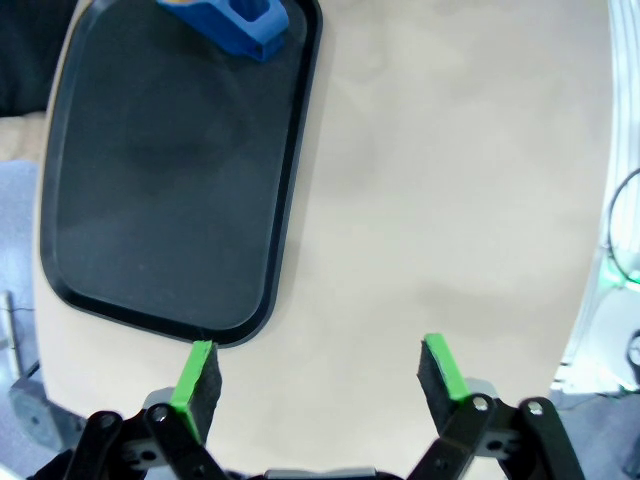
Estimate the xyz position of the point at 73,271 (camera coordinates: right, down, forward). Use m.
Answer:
(-0.259, 0.026, 0.321)

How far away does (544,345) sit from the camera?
12.31 inches

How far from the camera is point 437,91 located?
0.282 m

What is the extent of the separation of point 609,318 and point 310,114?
1.672ft

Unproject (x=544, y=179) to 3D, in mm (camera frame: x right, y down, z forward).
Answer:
(210, -62, 288)

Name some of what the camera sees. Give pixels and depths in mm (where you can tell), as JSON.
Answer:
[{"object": "tray", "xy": [171, 200], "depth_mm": 305}, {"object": "mug", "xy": [235, 20]}]

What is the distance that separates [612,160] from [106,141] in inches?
25.90

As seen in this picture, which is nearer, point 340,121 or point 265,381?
point 340,121

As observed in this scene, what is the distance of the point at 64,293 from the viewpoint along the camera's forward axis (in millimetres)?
318

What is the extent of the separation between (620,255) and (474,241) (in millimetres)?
349

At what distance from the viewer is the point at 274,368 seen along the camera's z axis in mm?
327

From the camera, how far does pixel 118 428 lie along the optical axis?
84 mm

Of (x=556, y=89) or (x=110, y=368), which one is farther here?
(x=110, y=368)

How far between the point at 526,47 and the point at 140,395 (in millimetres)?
534

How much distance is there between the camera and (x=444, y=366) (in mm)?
107

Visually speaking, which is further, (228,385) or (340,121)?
(228,385)

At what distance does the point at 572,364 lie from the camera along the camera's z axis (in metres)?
0.452

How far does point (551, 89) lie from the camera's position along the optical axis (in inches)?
10.78
